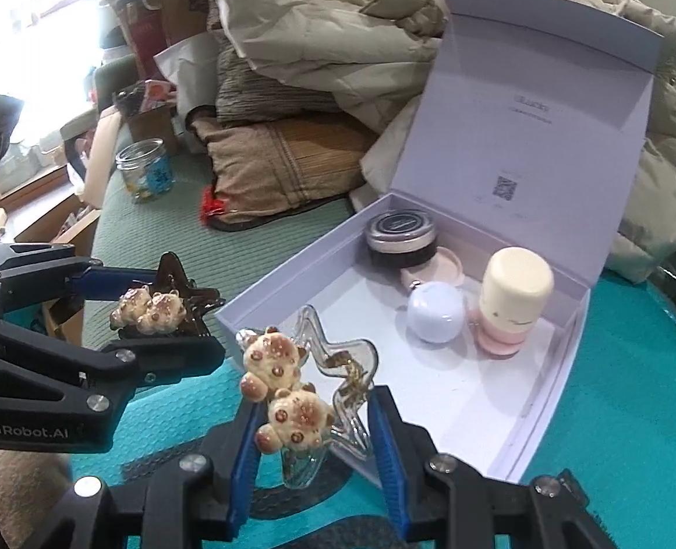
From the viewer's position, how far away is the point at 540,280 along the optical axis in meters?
0.22

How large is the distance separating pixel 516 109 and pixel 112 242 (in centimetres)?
49.9

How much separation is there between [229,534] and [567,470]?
25.1cm

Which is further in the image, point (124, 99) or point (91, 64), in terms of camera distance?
point (91, 64)

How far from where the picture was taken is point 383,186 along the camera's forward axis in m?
0.37

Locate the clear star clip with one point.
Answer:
(337, 382)

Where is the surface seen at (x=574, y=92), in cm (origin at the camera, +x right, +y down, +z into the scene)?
(21.2, -16.5, 23.8)

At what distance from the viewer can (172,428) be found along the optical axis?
0.755ft

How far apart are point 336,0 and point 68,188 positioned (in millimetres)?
1926

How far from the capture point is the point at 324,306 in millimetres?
312

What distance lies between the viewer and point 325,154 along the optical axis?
42.0 cm

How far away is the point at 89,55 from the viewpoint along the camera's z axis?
1000 mm

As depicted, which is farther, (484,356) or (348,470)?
(484,356)

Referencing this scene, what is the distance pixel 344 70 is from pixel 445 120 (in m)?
0.13

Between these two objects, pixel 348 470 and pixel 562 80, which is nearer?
pixel 348 470

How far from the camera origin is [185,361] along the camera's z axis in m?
0.14

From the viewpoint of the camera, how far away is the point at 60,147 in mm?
1718

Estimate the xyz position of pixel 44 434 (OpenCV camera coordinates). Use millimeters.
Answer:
(-87, 46, 71)
